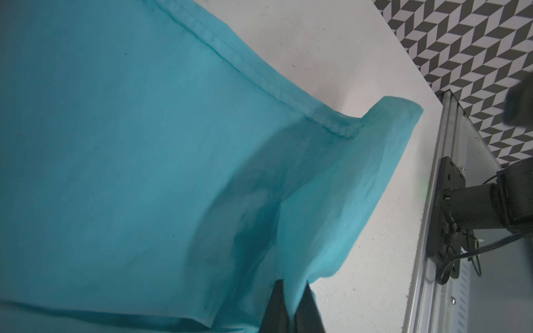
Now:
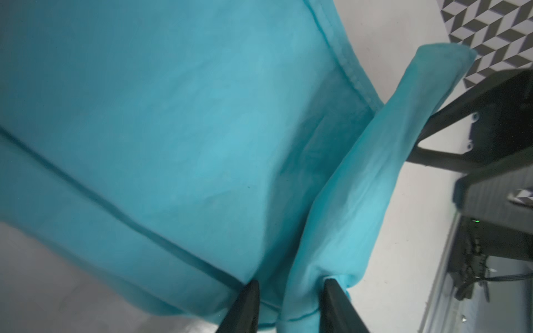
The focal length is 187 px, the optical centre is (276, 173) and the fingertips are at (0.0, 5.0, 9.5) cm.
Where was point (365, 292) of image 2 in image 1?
[332, 306]
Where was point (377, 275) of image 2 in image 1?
[345, 284]
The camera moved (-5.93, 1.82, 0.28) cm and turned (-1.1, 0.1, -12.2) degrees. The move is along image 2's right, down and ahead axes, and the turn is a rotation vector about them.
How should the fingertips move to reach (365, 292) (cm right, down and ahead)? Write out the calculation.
Same point in image 1: (332, 306)
Lens distortion: small
With the camera's turn undone = (332, 306) rotated by (1.1, -0.1, 12.2) degrees = (302, 309)
Shift in x = 302 - 365 = -63 px
Pixels from centre = 302 - 276 = 26 px
Depth = (focal length * move right - pixels from centre * move ahead) / shift = (187 * (-5.93) - 26 * 0.28) / (-63) = (-1108.91 - 7.28) / (-63) = -1116.19 / (-63) = 17.7 cm
Right of the camera ~ 8.4 cm
Down from the camera ~ 10.5 cm
Offset = (right, down, depth) - fingertips = (8.4, 10.5, 17.7) - (0.0, 5.0, 9.5) = (8.4, 5.5, 8.2) cm
Between the fingers? no
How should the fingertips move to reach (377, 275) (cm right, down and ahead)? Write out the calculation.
Same point in image 1: (345, 284)
Lens distortion: small
With the camera's turn undone = (345, 284) rotated by (1.1, -0.1, 12.2) degrees = (320, 291)
Shift in x = 320 - 377 = -57 px
Pixels from centre = 320 - 276 = 44 px
Depth = (focal length * move right - pixels from centre * move ahead) / shift = (187 * (-5.93) - 44 * 0.28) / (-57) = (-1108.91 - 12.32) / (-57) = -1121.23 / (-57) = 19.7 cm
Right of the camera ~ 10.7 cm
Down from the camera ~ 10.1 cm
Offset = (right, down, depth) - fingertips = (10.7, 10.1, 19.7) - (0.0, 5.0, 9.5) = (10.7, 5.1, 10.2) cm
Between the fingers? no
